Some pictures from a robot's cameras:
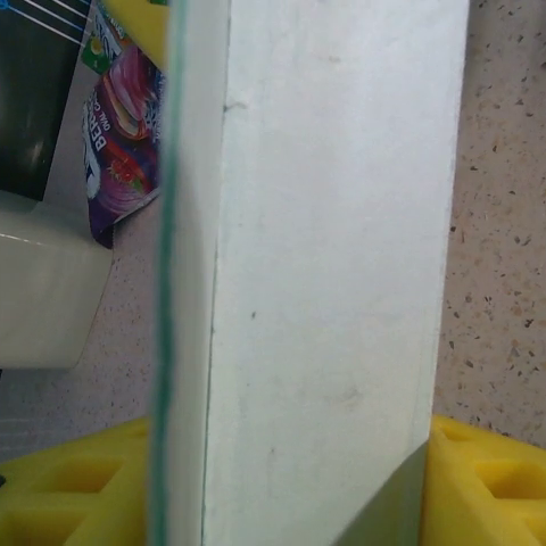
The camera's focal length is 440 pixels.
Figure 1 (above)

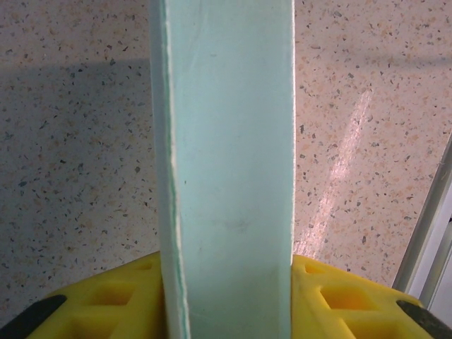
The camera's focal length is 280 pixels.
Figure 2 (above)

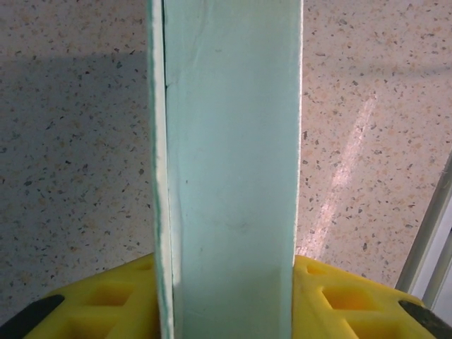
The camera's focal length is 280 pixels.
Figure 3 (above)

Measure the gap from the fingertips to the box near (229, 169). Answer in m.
roughly 0.041 m
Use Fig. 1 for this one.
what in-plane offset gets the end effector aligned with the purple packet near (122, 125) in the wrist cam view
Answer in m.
left: 0.125 m; up: 0.024 m
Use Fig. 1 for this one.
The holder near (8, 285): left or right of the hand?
left
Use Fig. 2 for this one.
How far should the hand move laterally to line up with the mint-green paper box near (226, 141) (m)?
left: 0.001 m
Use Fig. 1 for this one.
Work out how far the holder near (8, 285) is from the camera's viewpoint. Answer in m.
roughly 0.307 m
